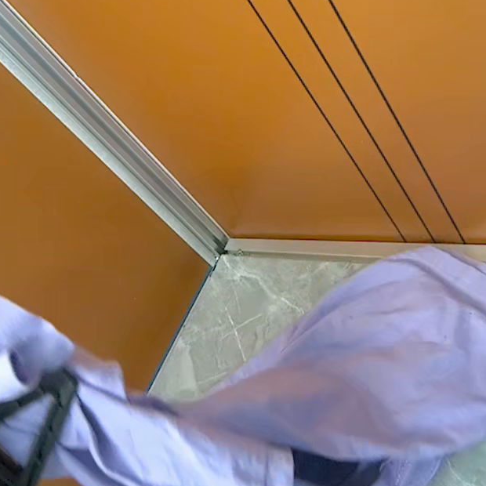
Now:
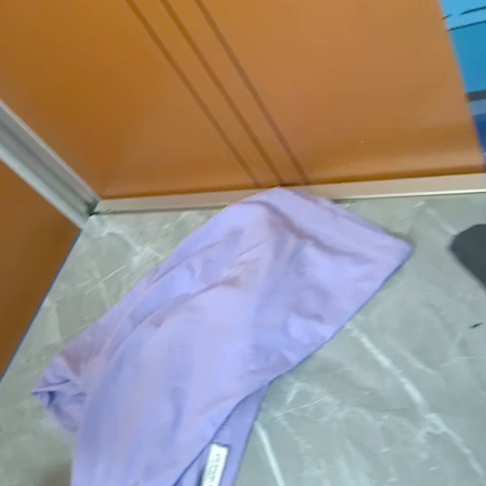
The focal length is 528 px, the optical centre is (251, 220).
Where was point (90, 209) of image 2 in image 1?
[220, 248]
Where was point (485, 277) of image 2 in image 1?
out of view
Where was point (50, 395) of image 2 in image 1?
hidden
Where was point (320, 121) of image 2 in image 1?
out of view
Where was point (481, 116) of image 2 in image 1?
out of view
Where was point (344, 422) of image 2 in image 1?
out of view
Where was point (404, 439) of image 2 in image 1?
out of view
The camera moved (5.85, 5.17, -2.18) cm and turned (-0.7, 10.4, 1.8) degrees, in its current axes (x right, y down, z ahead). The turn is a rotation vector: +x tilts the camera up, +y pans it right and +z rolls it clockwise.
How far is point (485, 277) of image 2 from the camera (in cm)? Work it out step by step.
In image 1: out of view, so can't triangulate
Depth ~ 26.6 cm
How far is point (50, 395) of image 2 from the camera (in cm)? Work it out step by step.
In image 1: hidden, so can't triangulate
Depth ~ 62.3 cm
